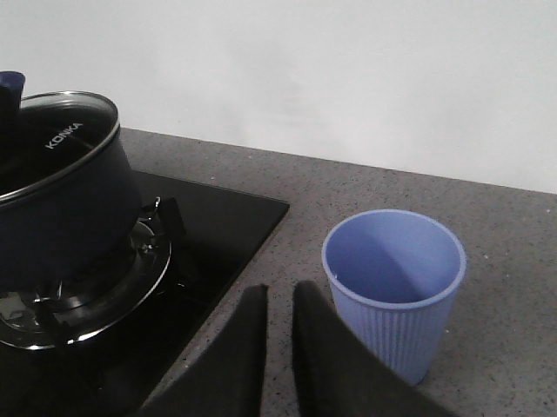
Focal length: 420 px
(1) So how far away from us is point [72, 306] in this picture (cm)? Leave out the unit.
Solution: 37.3
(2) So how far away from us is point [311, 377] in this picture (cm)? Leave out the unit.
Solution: 7.5
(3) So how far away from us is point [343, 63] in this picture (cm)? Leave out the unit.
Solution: 46.1
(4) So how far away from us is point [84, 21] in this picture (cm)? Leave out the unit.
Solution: 60.0
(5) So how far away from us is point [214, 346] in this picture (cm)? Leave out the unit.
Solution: 7.7
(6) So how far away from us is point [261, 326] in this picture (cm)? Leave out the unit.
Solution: 8.7
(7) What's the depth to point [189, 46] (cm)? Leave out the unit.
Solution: 54.4
